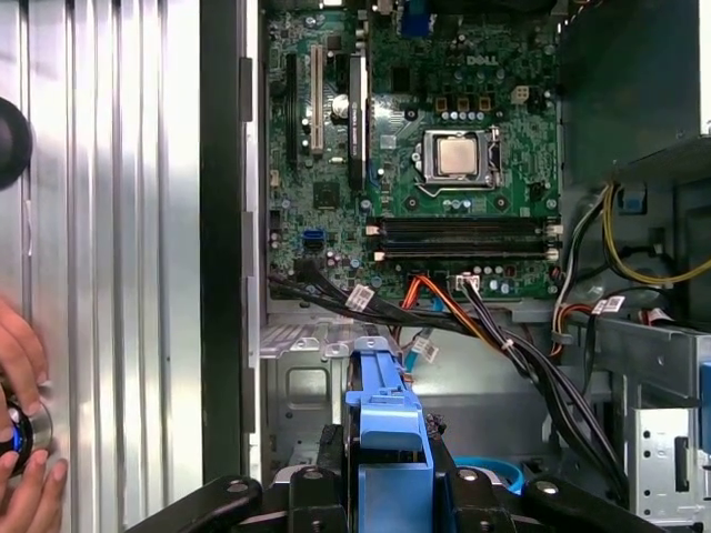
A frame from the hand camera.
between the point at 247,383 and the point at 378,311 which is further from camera The point at 378,311
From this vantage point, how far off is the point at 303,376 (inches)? About 14.9 inches
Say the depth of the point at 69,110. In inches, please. About 15.0 inches
